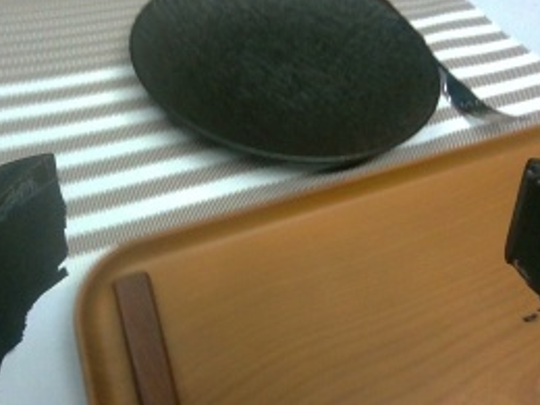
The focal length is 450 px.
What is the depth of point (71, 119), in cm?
27.3
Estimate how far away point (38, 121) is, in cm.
26.9
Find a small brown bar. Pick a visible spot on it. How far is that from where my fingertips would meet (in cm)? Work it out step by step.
Where the fingertips would meet: at (281, 186), depth ≈ 11.4 cm
Small brown bar: at (146, 337), depth ≈ 18.3 cm
Forward = object depth - fingertip depth = 18.3 - 11.4 = 6.9 cm
Right of the fingertips ≈ -4.9 cm
Down from the fingertips ≈ 6.6 cm
Total distance = sqrt(forward^2 + right^2 + down^2) = sqrt(6.9^2 + (-4.9)^2 + 6.6^2) = 10.7 cm
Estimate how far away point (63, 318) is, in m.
0.195
